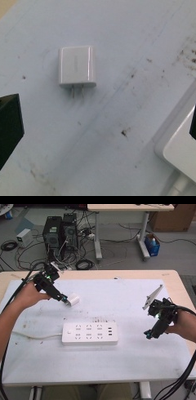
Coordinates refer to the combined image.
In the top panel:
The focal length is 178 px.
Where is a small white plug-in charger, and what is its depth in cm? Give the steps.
Position in the image: (76, 66)
Edge pixels: (59, 72), (94, 70)
Size in pixels = √((94 - 59)² + (72 - 70)²) = 35 px
Actual size ≈ 4.3 cm
Distance = focal length × actual size / size in pixels = 178 × 4.3 / 35 = 21.9 cm
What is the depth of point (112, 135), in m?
0.226
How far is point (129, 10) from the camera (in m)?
0.255
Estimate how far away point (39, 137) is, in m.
0.232
